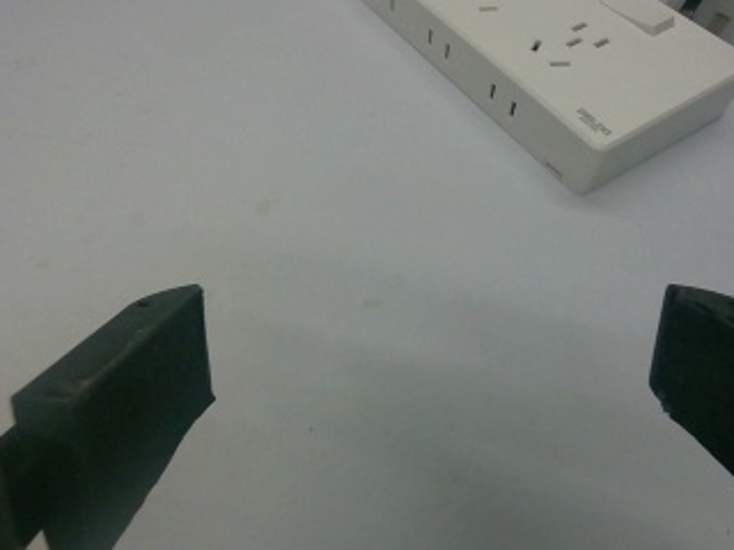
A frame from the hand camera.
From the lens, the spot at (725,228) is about 0.177 meters away.
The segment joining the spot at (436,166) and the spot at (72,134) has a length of 0.155 meters.
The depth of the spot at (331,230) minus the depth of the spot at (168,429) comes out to 0.104 meters.
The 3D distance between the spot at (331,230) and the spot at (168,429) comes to 0.113 meters.
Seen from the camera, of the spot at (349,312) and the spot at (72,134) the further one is the spot at (72,134).
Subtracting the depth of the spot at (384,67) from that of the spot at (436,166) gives -0.033 meters.
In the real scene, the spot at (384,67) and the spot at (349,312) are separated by 0.128 meters, point to point.
